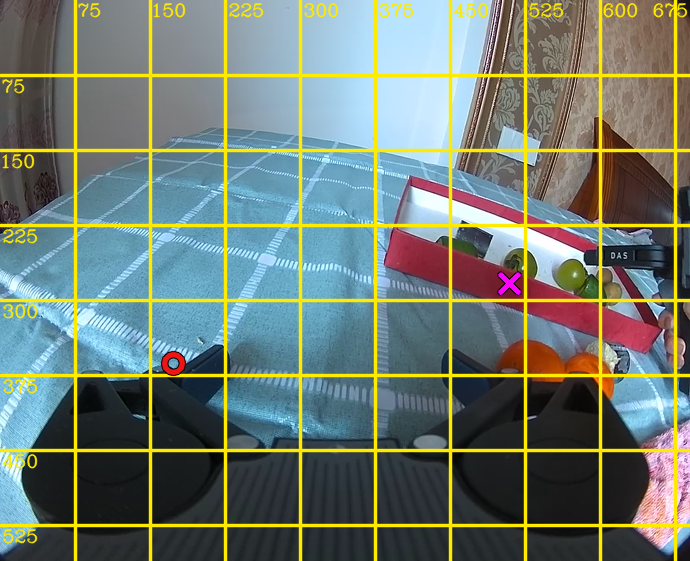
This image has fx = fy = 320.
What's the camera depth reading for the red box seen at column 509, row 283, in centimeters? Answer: About 22.3 cm.
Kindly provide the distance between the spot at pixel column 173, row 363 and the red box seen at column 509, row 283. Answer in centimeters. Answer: Best guess: 23.3 cm.
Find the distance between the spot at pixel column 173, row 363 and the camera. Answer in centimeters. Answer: The spot at pixel column 173, row 363 sits about 14.1 cm away.
